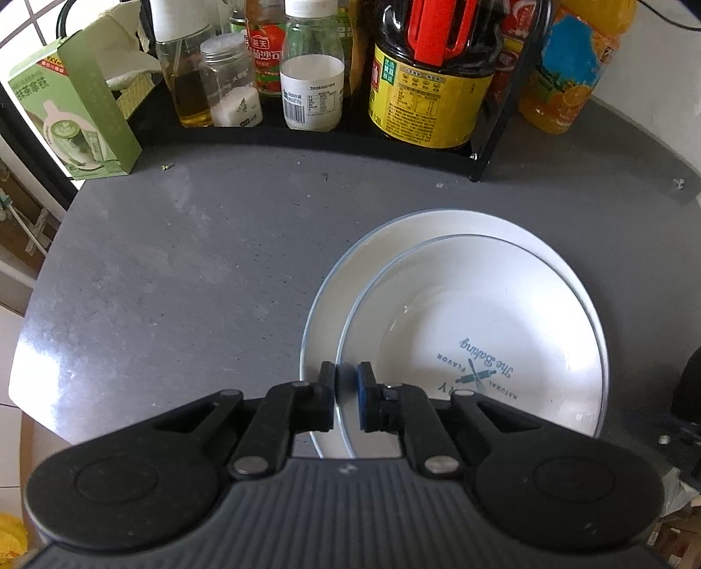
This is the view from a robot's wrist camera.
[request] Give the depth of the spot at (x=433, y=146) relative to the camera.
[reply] 24.6 cm
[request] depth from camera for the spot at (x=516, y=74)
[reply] 16.3 cm
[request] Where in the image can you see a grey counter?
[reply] (x=197, y=262)
